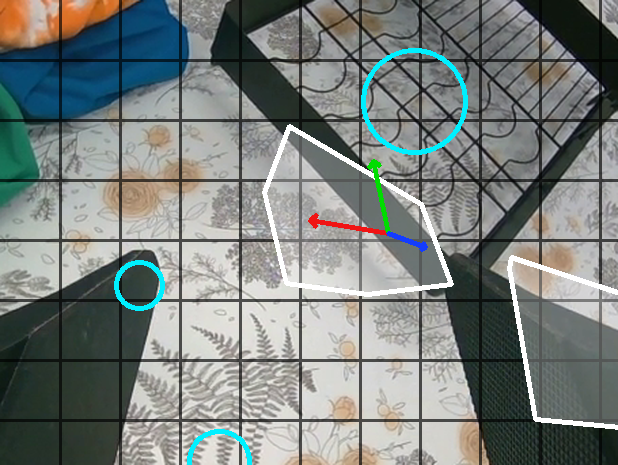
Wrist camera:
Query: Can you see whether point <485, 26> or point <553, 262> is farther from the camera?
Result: Point <485, 26>.
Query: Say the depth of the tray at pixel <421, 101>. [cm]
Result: 52.4 cm.
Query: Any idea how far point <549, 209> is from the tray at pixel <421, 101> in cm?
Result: 17.2 cm.
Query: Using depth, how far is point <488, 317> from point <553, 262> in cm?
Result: 44.8 cm.
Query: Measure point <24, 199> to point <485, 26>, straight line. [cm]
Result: 53.3 cm.
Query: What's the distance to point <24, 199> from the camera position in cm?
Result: 36.3 cm.
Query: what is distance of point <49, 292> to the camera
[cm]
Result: 34.8 cm.
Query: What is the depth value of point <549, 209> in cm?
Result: 54.4 cm.
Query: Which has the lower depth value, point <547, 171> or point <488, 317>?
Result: Point <488, 317>.
